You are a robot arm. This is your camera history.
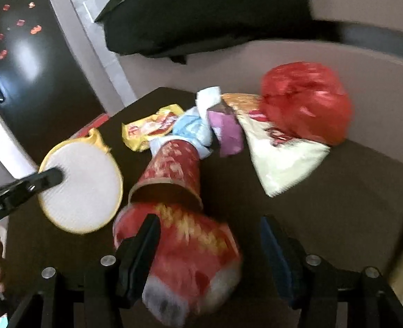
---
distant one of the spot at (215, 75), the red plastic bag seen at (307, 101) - the spot at (215, 75)
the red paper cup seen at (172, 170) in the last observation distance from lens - 17.7 cm
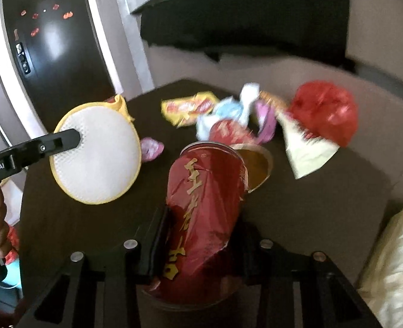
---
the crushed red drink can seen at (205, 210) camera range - 8.3 cm
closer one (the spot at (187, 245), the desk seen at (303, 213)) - the spot at (187, 245)
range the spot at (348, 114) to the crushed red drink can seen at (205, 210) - 22.1 cm
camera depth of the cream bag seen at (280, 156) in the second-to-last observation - 20.3 cm
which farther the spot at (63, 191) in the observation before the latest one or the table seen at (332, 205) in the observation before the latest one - the spot at (63, 191) in the observation before the latest one
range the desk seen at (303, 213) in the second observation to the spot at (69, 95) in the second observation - 238.4 cm
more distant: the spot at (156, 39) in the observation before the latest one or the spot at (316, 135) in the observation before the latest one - the spot at (156, 39) in the observation before the latest one
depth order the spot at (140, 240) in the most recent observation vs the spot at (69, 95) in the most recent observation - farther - the spot at (69, 95) in the most recent observation
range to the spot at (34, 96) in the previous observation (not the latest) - 159.6 cm
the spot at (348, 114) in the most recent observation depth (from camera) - 17.2 cm
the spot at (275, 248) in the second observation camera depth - 7.2 cm
